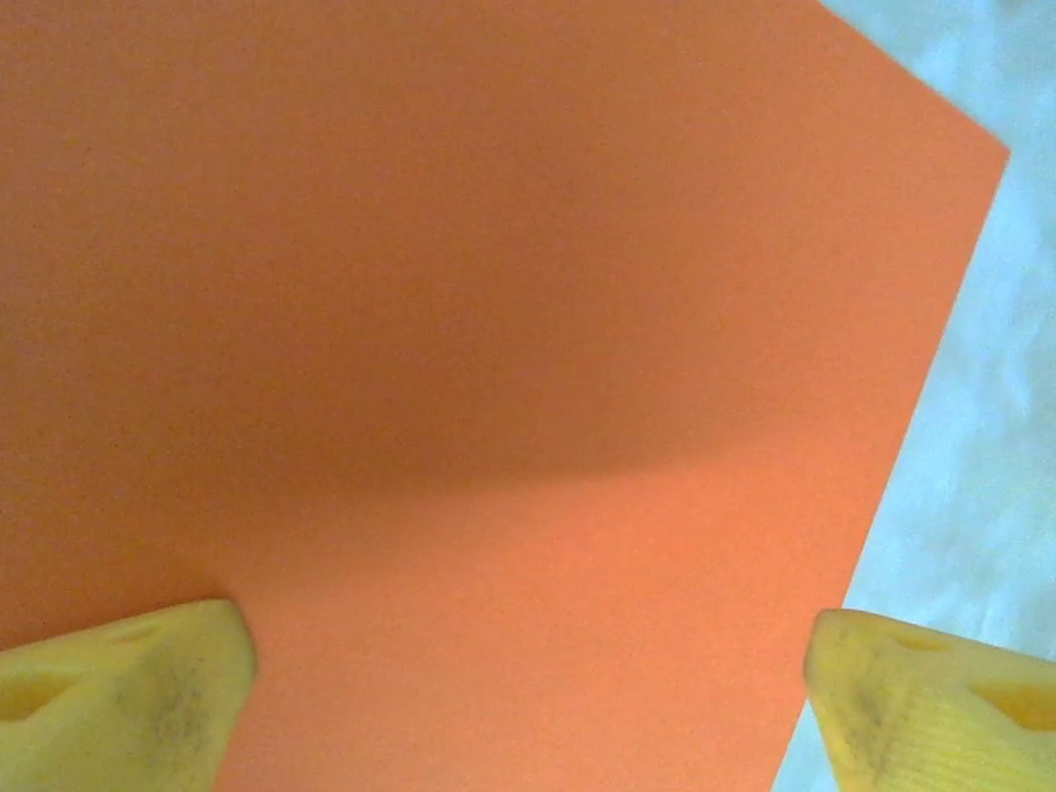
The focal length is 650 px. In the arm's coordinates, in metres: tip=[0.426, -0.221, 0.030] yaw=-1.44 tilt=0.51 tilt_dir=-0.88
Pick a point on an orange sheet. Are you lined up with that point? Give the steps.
Orange sheet: at (482, 339)
Going straight down, the gripper lands at: (489, 599)
Error right in the image ≈ -0.001 m
Error up in the image ≈ 0.043 m
Image right, in the arm's axes = (cos(yaw), sin(yaw)) = (cos(-1.44), sin(-1.44)) = (0.130, -0.991)
Image up, in the arm's axes = (-sin(yaw), cos(yaw)) = (0.991, 0.130)
Move = error right × image right + error up × image up = -0.001 × (0.130, -0.991) + 0.043 × (0.991, 0.130) = (0.042, 0.007) m
New position = tip + move = (0.426, -0.221) + (0.042, 0.007) = (0.468, -0.214) m
Distance to move = √(0.042² + 0.007²) = 0.043 m
Lined up (within 0.02 m)? 0.043 ≥ 0.02, so no
